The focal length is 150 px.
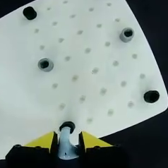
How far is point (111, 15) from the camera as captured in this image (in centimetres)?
13.6

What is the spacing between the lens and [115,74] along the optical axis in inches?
5.23

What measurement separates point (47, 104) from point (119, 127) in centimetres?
6.9

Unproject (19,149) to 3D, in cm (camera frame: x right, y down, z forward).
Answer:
(-4.1, 4.2, 8.3)

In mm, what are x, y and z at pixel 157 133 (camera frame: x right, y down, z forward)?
(76, 51, 134)

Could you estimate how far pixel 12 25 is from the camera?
5.60 inches

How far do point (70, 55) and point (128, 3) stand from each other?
0.088 metres

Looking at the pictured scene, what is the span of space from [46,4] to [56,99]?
10.1 cm

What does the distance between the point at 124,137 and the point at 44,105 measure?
0.083 meters

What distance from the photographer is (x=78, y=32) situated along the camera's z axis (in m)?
0.137

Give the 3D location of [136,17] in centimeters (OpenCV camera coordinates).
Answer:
(5.6, -7.0, 14.1)

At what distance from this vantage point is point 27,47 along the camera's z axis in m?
0.139

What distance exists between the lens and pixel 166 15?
13.9cm

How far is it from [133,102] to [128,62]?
0.036 meters

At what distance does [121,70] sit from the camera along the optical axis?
13.3 centimetres

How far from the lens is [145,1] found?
0.464 ft

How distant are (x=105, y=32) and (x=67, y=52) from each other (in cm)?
4.1

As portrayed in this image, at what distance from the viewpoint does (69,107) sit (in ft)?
0.439
